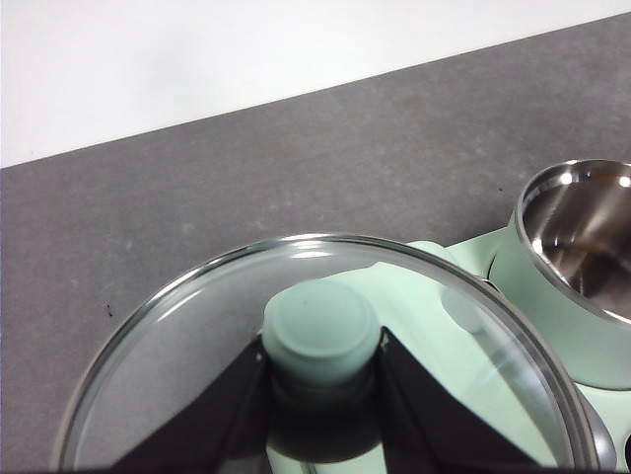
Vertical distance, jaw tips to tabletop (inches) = 10.6
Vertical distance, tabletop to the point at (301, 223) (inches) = 0.0
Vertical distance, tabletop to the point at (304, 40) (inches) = 3.2
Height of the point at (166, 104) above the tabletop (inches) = 1.4
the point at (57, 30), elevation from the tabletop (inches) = 6.1
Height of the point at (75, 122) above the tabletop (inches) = 1.6
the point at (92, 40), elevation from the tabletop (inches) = 5.4
